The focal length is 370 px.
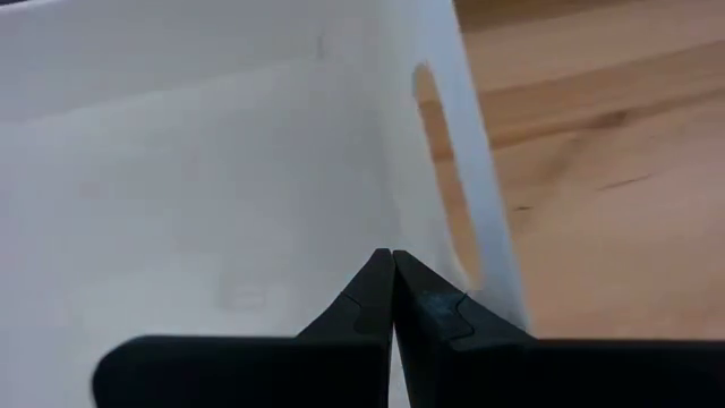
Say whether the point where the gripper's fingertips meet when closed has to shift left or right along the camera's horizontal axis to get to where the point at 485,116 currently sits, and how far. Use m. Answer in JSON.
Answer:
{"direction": "right", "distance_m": 0.040}

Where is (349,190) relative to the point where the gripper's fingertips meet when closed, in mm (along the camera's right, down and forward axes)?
(-16, -26, 37)

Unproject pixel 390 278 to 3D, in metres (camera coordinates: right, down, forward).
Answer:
(0.006, 0.016, 0.084)

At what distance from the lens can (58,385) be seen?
0.470 feet

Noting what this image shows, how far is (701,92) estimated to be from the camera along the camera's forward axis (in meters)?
0.157

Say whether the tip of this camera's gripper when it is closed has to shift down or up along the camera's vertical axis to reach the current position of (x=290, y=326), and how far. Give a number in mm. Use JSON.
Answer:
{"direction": "down", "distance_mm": 29}

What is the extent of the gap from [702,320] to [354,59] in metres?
0.186

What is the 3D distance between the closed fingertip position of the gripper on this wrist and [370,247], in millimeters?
39

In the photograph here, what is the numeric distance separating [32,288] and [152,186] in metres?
0.061

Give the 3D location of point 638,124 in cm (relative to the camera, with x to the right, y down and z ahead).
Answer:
(11.7, -3.6, 15.6)

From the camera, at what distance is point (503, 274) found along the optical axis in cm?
15.4

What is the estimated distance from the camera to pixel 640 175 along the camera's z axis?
15.6 cm

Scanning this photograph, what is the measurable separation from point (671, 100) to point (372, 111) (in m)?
0.130

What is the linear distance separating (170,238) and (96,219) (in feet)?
0.099

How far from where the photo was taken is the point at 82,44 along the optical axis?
0.144 m

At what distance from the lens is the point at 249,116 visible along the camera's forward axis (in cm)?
14.7

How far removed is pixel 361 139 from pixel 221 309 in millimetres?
88

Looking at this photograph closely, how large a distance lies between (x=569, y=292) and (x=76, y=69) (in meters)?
0.221

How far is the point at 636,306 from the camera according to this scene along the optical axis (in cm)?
15.6

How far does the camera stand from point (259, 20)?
0.148 meters

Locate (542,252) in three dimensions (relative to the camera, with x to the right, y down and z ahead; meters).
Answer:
(0.074, 0.019, 0.154)

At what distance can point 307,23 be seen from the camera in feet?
0.478
